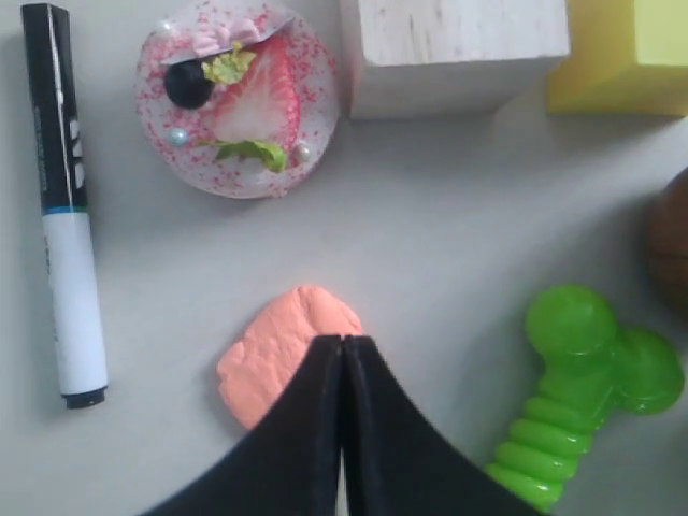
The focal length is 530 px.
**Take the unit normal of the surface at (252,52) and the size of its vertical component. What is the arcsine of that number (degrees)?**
76 degrees.

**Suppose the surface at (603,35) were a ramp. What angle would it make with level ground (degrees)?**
88 degrees.

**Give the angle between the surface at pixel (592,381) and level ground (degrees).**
8 degrees.

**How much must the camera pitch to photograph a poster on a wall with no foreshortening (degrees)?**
87 degrees.

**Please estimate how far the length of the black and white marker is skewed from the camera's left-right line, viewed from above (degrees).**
84 degrees.

